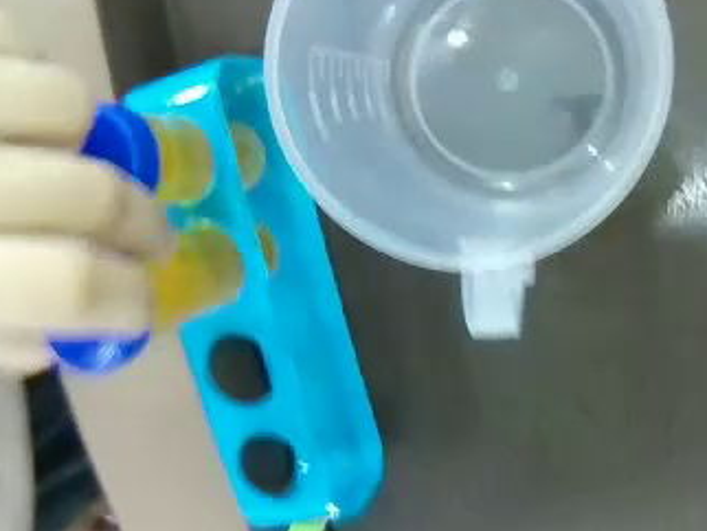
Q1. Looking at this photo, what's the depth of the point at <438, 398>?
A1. 31.8 centimetres

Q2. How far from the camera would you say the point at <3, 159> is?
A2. 16.2 centimetres

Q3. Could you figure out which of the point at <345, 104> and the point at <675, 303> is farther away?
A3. the point at <675, 303>

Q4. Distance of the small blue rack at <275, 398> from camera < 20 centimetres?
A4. no

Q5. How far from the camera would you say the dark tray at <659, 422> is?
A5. 29.4 centimetres

